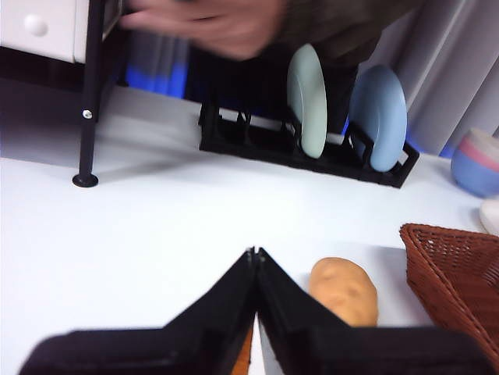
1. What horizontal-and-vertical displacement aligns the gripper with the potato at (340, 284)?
Right: 77 millimeters / down: 122 millimeters
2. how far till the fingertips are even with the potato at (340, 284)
154 millimeters
